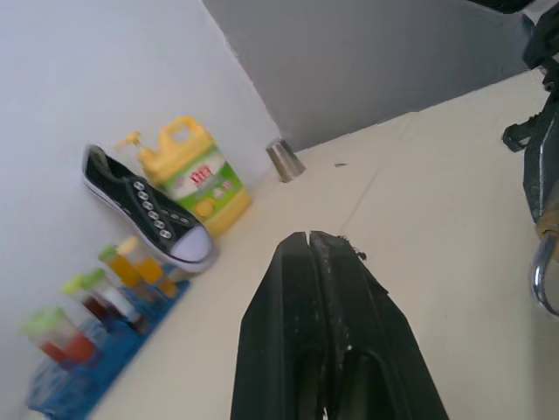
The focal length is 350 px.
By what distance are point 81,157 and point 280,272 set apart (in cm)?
69.3

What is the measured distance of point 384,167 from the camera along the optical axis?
0.524m

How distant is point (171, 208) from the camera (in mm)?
647

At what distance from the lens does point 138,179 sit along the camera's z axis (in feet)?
2.041

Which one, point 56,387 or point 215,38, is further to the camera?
point 215,38

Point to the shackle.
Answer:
[543, 278]

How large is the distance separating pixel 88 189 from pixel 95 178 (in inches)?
2.08

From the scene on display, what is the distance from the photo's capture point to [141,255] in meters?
0.586

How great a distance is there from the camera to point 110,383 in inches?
19.55

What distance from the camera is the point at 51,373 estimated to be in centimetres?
53.8

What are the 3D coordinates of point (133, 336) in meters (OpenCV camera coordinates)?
(-0.228, 0.185, 0.536)

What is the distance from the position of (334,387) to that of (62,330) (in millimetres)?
552

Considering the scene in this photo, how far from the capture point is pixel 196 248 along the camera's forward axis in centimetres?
63.6

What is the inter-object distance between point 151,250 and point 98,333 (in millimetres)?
159

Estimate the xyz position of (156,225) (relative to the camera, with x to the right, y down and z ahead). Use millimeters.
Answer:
(-222, 16, 621)

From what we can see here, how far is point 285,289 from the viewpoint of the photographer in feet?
0.227

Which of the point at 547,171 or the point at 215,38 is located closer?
the point at 547,171

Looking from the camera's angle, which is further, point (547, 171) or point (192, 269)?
point (192, 269)
